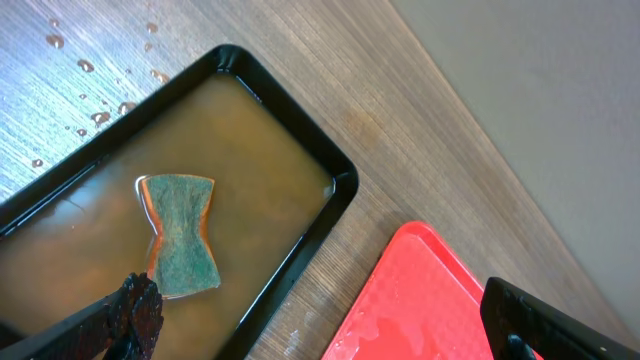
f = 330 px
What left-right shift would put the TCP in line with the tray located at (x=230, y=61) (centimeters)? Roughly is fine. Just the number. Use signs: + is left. 8
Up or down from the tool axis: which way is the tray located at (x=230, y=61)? up
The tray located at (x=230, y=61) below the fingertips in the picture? no
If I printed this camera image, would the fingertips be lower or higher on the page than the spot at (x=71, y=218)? lower
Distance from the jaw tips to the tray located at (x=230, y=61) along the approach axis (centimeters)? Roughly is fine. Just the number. 25
